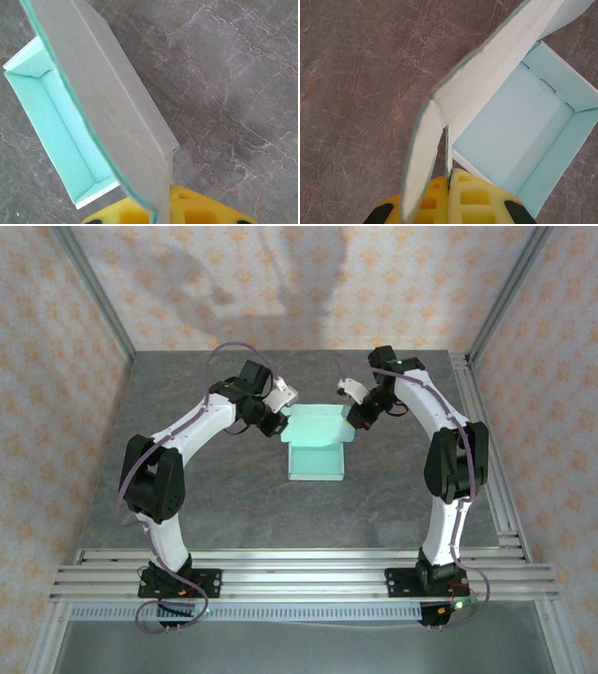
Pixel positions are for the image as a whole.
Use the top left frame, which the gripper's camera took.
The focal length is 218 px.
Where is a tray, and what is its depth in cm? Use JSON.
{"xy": [51, 122], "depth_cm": 22.4}
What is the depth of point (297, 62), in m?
0.186
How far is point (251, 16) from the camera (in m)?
0.194
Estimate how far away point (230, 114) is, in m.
0.200
